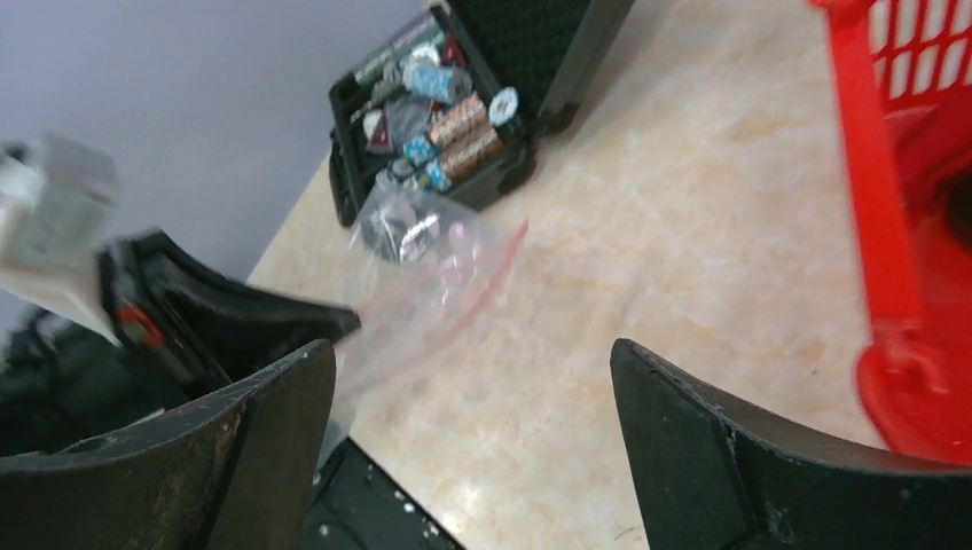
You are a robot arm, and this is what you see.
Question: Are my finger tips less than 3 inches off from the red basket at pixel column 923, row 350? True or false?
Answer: false

